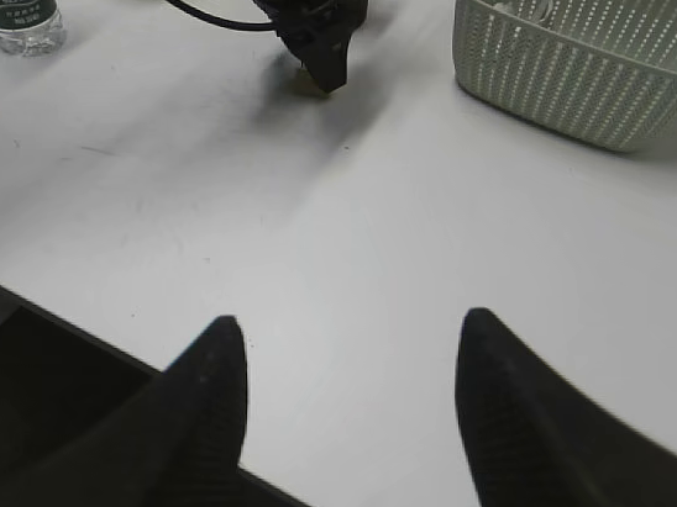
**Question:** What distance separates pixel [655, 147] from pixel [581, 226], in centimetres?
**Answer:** 11.8

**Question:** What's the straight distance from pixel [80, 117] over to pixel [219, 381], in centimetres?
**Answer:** 43.9

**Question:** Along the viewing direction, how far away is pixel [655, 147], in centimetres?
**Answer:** 48.7

